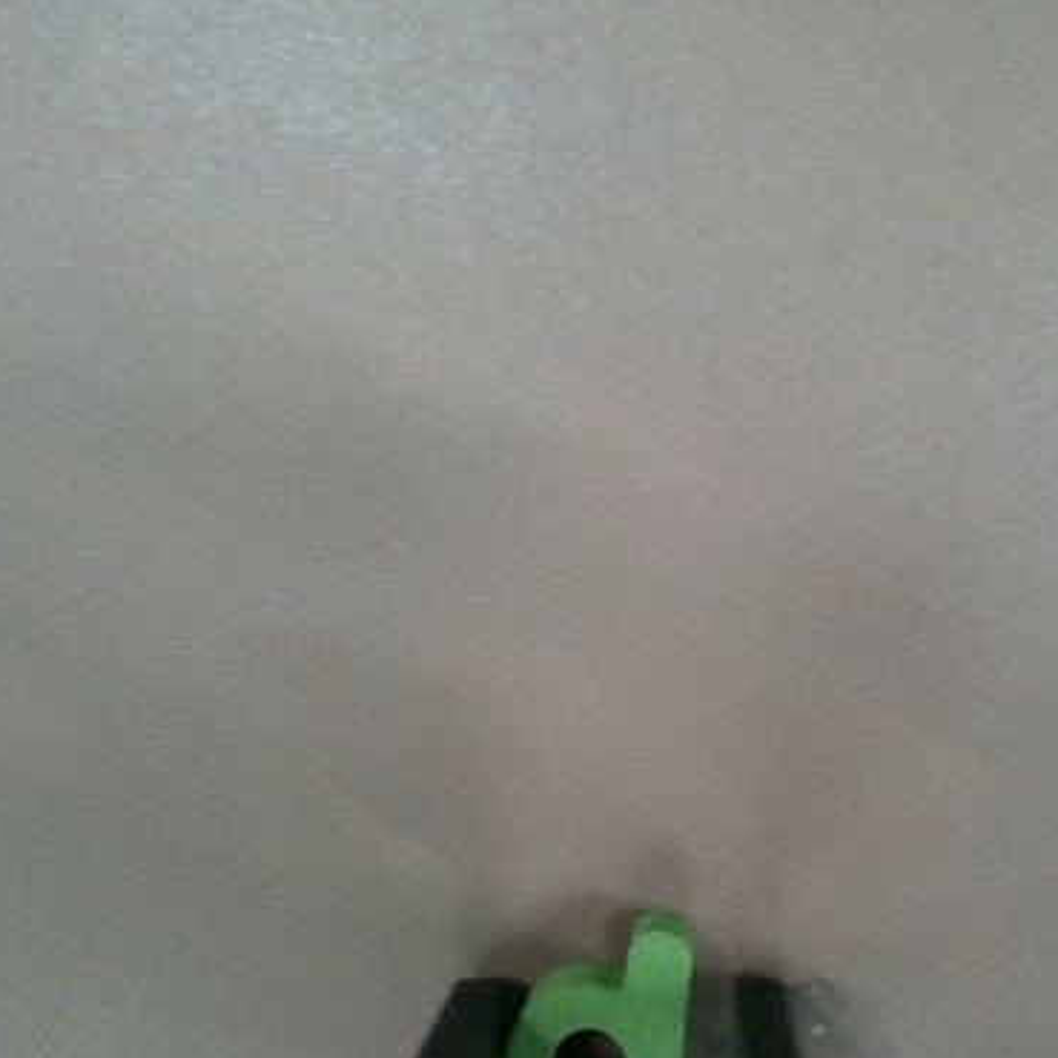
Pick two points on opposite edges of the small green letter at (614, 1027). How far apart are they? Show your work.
Actual size ≈ 2.1 cm
Edge pixels: (520, 1018), (683, 1035)
Apparent size = √((683 - 520)² + (1035 - 1018)²) = 164 px
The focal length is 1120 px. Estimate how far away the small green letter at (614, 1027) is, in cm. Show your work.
Depth = focal length × actual size / apparent size = 1120 × 2.1 / 164 = 14.3 cm
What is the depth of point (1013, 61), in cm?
13.2
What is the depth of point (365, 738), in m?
0.151
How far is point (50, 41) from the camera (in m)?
0.139
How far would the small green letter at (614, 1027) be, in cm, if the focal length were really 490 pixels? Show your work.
Depth = focal length × actual size / apparent size = 490 × 2.1 / 164 = 6.3 cm
